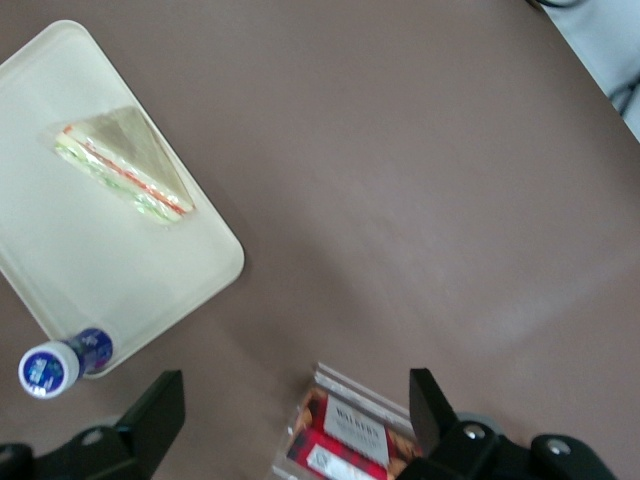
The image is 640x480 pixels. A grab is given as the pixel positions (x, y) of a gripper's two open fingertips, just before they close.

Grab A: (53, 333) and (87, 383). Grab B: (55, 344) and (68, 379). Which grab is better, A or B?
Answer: A

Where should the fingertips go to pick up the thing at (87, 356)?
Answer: [[50, 331], [79, 392]]

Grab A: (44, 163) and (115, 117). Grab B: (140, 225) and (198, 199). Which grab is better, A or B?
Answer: A

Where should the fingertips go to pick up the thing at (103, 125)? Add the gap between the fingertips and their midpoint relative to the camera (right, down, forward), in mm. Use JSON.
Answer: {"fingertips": [[63, 176], [104, 110]], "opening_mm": 70, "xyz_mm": [-213, -86, 338]}

